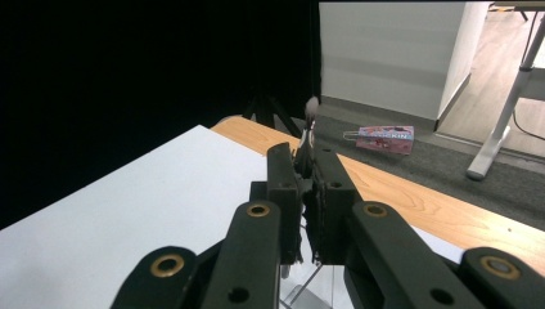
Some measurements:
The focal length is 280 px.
- Which is closest to the camera between the point at (25, 155) and the point at (377, 146)?
- the point at (25, 155)
- More than 3 meters between the camera and the point at (350, 57)? Yes or no?
- no
- Say whether the point at (464, 222) sits closer to the lens than the point at (253, 131) does. Yes or no?
- yes
- how far away is the point at (512, 184) from the camera in this shot
Use metres.
- about 1.26 meters
- distance camera the point at (459, 171)
Use metres.
- about 1.36 meters
